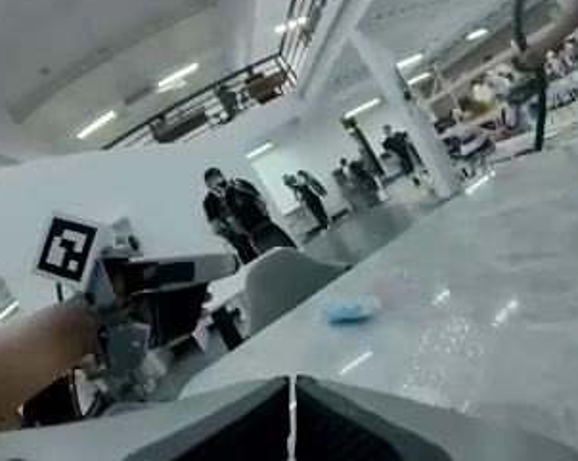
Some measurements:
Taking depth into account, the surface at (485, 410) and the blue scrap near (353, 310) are 0.28 metres apart.
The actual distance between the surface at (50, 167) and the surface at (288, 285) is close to 3.94 metres.
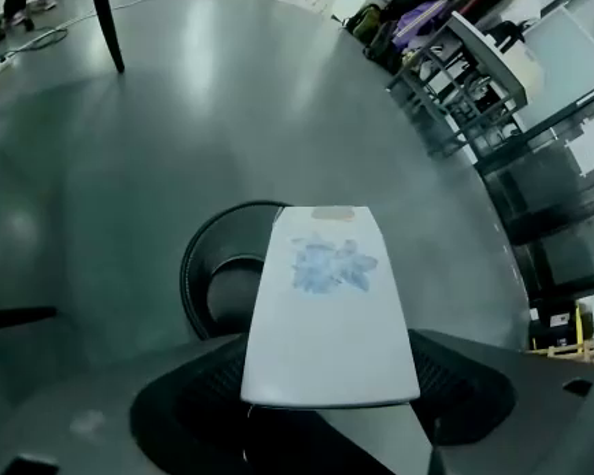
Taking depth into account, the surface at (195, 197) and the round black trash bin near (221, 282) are 0.24 metres apart.
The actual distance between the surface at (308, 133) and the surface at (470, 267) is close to 1.17 metres.
